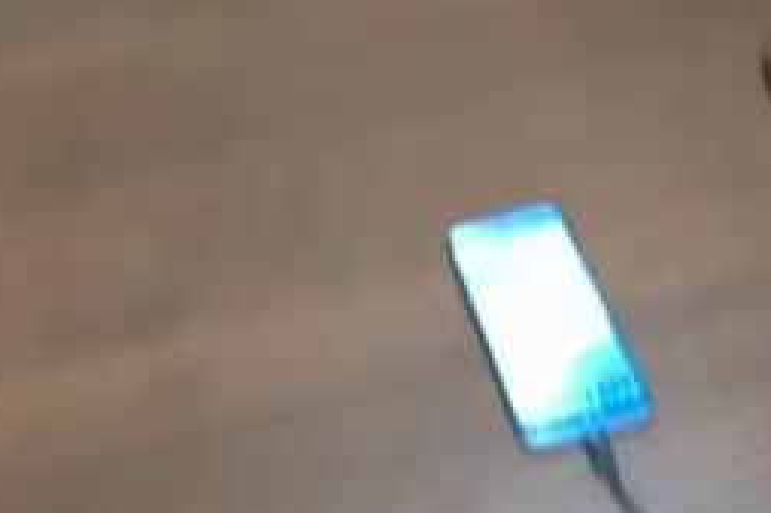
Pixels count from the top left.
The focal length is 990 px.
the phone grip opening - 7.6cm.
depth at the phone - 57.3cm.
